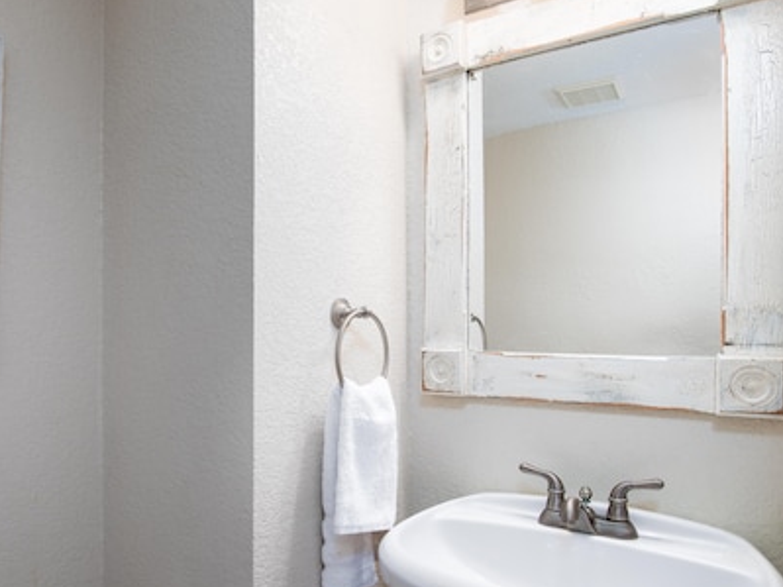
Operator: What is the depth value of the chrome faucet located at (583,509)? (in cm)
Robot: 106 centimeters
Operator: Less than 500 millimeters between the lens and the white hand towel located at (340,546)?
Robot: no
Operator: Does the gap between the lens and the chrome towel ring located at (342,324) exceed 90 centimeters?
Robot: yes
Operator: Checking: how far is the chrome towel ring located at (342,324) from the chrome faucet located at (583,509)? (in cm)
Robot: 48 centimeters
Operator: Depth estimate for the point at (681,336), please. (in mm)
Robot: 1083 millimeters
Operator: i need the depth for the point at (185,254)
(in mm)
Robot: 1086 millimeters
